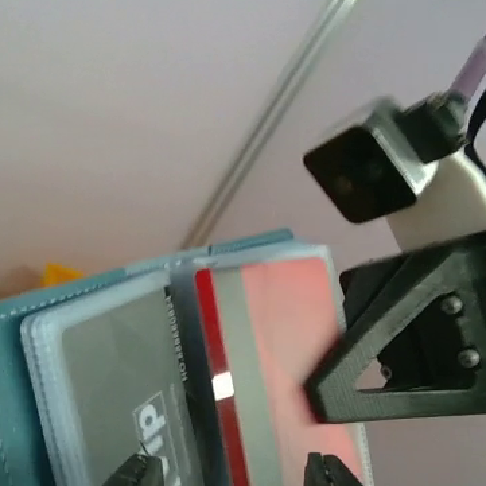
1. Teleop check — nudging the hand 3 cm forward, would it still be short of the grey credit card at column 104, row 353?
yep
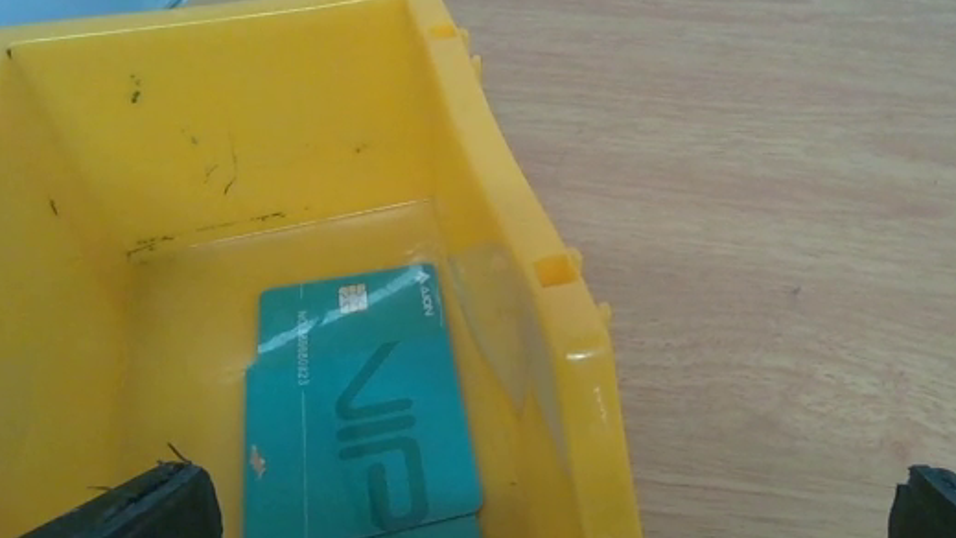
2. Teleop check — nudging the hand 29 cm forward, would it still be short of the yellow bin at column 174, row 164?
nope
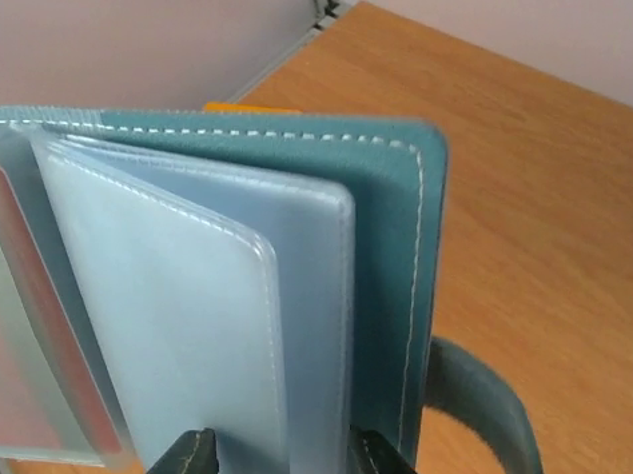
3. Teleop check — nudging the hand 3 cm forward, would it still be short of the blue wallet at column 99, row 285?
nope
